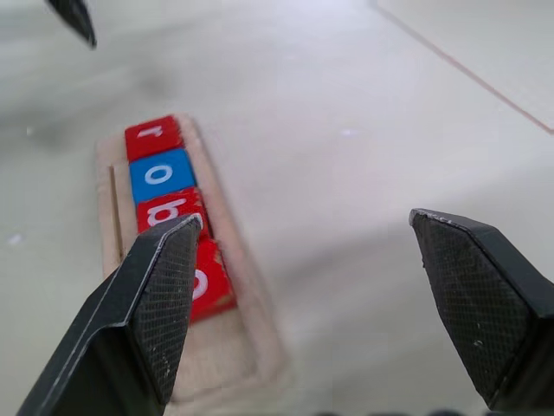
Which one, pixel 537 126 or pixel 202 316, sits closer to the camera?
pixel 202 316

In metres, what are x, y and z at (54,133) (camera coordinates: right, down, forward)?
(-0.144, -0.049, 0.223)

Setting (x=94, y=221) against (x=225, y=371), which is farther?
(x=94, y=221)

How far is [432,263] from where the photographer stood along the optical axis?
0.09 metres

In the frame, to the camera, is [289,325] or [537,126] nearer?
[289,325]

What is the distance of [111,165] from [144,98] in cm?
7.2

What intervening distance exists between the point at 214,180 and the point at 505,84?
0.645ft

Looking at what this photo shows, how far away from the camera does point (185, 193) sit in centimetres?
16.9

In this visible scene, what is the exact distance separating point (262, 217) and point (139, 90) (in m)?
0.15

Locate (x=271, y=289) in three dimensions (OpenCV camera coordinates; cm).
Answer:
(-0.1, 3.5, 14.5)

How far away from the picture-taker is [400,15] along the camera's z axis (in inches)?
11.31

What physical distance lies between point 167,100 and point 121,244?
0.12 m

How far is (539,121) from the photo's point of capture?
0.19 metres

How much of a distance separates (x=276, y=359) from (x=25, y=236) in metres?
0.14

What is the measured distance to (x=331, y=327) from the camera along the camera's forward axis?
132 mm

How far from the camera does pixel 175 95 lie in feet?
0.80

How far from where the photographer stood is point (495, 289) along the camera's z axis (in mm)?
66

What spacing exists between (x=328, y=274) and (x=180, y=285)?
0.258 ft

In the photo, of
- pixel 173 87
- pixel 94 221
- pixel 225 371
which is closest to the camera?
pixel 225 371

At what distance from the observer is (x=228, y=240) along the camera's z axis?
158mm

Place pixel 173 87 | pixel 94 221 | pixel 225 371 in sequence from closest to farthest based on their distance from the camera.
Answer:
pixel 225 371
pixel 94 221
pixel 173 87

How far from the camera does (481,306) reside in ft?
0.23

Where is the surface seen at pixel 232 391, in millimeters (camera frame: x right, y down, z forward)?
(-14, 64, 119)
